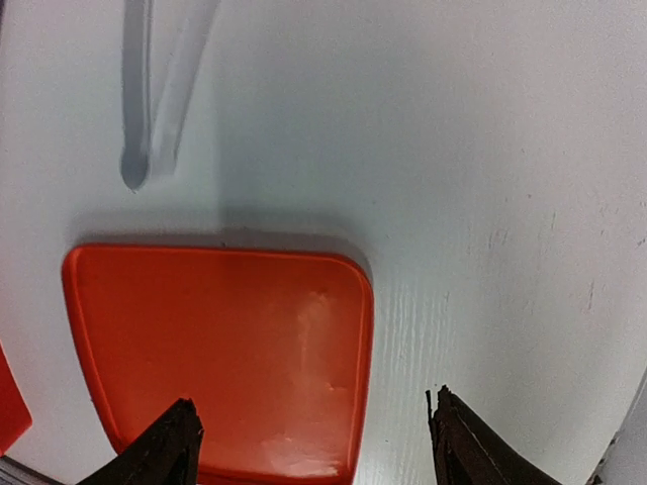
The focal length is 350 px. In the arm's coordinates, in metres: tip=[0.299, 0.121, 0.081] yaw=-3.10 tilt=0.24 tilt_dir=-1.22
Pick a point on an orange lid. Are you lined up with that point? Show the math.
Orange lid: pixel (257, 335)
Going straight down, the gripper lands at: (325, 306)
Offset right in the picture ≈ -0.037 m
Offset up in the picture ≈ -0.018 m
Picture right, in the arm's axes = (cos(yaw), sin(yaw)) = (cos(-3.10), sin(-3.10)) = (-0.999, -0.042)
Picture up, in the arm's axes = (-sin(yaw), cos(yaw)) = (0.042, -0.999)
Move = offset right × picture right + offset up × picture up = -0.037 × (-0.999, -0.042) + (-0.018) × (0.042, -0.999) = (0.036, 0.020) m
New position = tip + move = (0.299, 0.121) + (0.036, 0.020) = (0.335, 0.141) m
Distance to move = √(0.036² + 0.020²) = 0.041 m
Lined up (within 0.02 m)? 0.041 ≥ 0.02, so no
